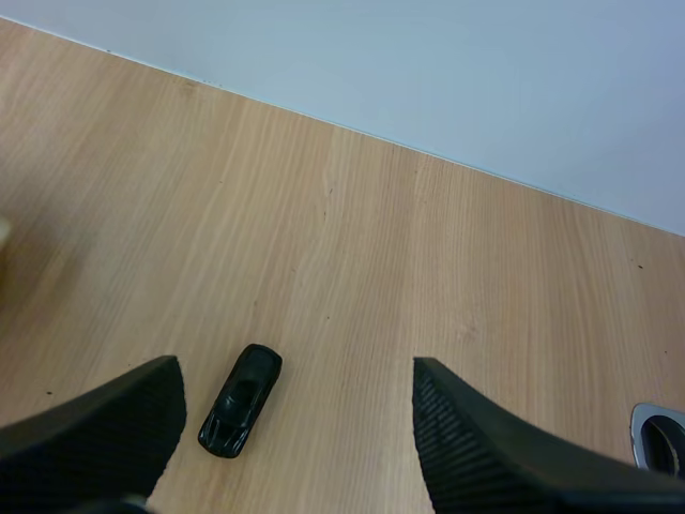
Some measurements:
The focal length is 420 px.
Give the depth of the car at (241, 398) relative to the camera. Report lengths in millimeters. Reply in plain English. The car at (241, 398) sits about 245 mm away.
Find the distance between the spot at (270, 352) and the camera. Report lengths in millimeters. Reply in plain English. Close to 263 mm.
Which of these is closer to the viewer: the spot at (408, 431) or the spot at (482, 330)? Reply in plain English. Looks like the spot at (408, 431).
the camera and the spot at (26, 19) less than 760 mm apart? Yes
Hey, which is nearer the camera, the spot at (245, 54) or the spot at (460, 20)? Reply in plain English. The spot at (460, 20), I think.
